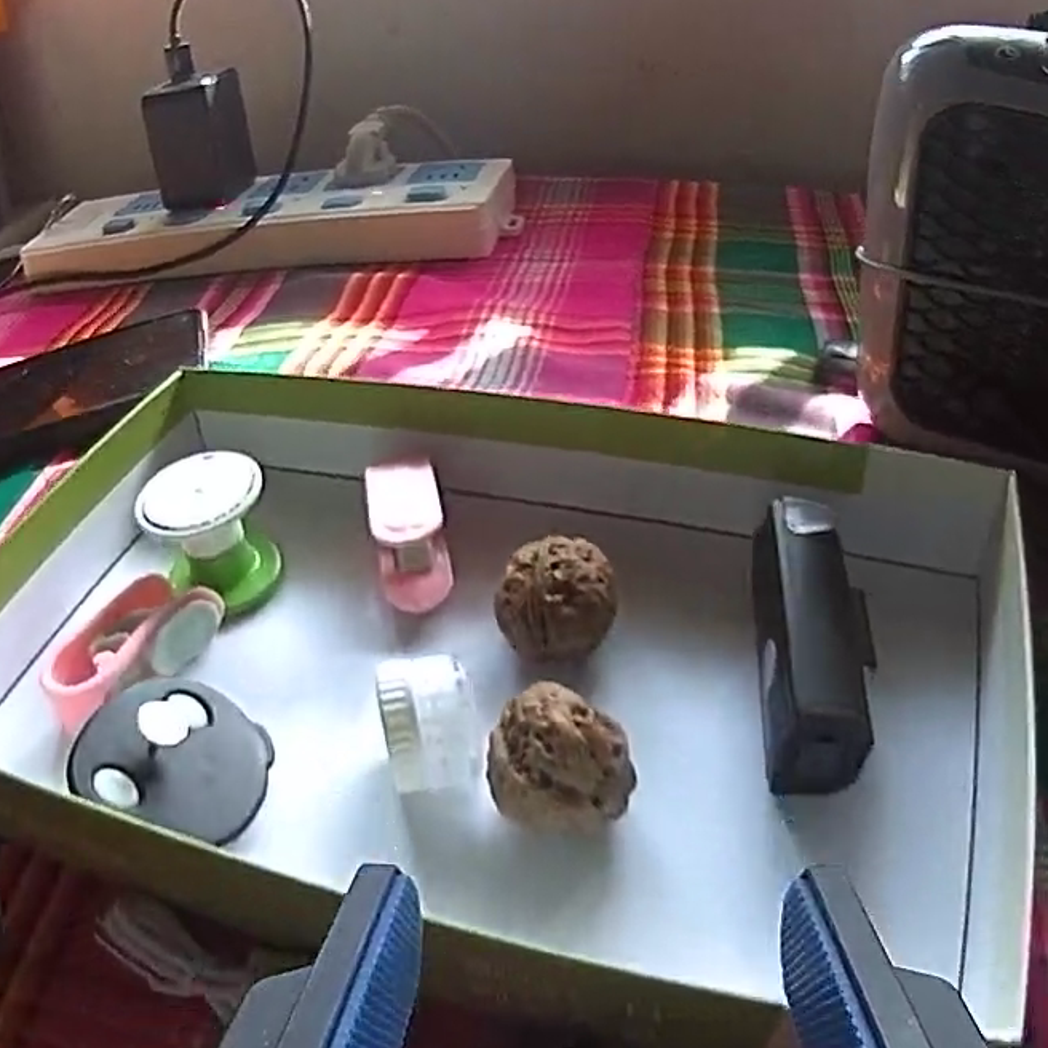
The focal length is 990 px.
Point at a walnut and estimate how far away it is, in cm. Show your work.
Location: (559, 766)
Edges: (490, 736), (633, 787)
Size in the image = √((633 − 490)² + (787 − 736)²) = 152 px
Real size ≈ 2.9 cm
Distance from the camera = focal length × real size / size in the image = 990 × 2.9 / 152 = 18.9 cm
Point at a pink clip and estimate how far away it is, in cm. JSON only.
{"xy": [408, 527], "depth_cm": 22.9}
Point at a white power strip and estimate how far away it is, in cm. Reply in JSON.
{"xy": [443, 210], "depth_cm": 39.7}
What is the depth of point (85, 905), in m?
0.187
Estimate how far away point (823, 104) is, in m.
0.471
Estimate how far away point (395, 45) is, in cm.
48.9
